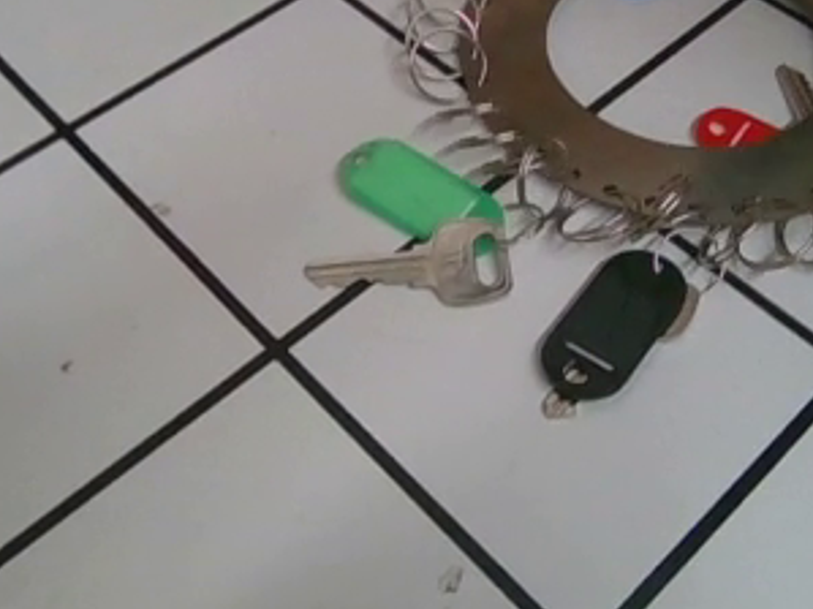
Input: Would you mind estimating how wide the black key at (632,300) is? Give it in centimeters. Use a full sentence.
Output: The true width of the black key at (632,300) is 2.1 cm.
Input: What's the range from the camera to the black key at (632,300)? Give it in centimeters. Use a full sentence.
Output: The distance between the lens and the black key at (632,300) is 26.9 cm.
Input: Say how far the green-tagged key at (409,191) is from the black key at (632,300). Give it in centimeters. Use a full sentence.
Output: The 3D distance between the green-tagged key at (409,191) and the black key at (632,300) comes to 6.6 cm.
